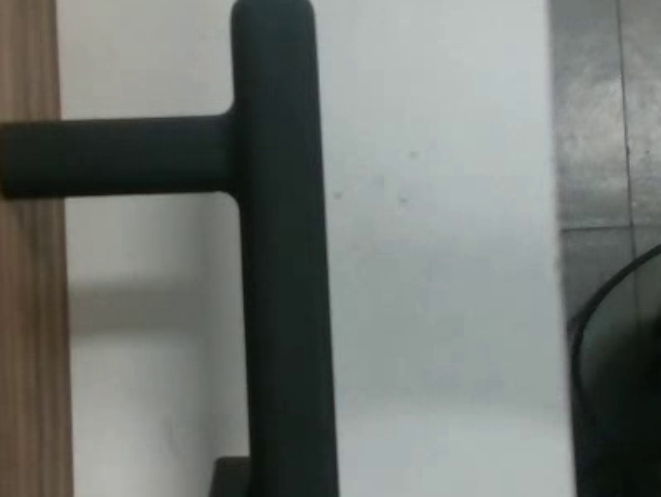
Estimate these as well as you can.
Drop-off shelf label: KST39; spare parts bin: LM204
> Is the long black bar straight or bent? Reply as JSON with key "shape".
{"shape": "straight"}
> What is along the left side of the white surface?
a brown wood-grain surface
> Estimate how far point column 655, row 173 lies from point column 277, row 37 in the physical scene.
75.3 cm.
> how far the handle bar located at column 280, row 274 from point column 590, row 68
76.4 cm.
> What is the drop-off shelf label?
KST39
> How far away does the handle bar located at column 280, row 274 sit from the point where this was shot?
15.1 cm.
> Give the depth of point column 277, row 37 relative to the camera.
15.5 cm.
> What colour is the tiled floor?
dark grey
